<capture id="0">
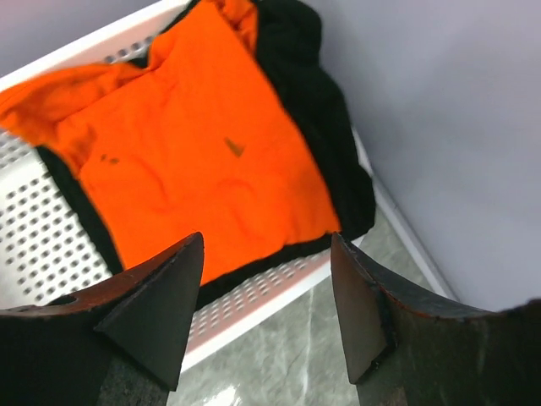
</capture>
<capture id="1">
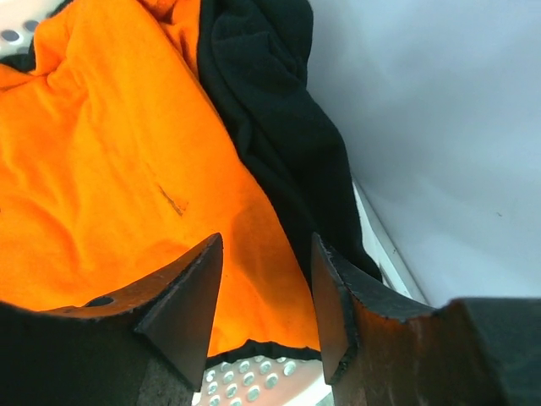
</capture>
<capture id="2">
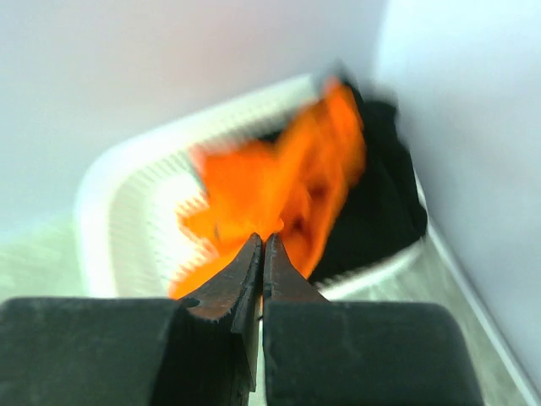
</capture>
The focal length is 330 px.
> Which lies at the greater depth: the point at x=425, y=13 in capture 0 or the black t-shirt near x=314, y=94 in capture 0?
the black t-shirt near x=314, y=94 in capture 0
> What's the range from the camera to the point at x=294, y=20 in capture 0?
23.0 cm
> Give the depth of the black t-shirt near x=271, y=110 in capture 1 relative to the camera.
13.5 cm
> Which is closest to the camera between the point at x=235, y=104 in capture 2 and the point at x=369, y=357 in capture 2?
the point at x=369, y=357 in capture 2
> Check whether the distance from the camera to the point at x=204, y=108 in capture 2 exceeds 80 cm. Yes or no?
no
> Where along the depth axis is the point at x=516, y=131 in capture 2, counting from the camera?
25.8 cm
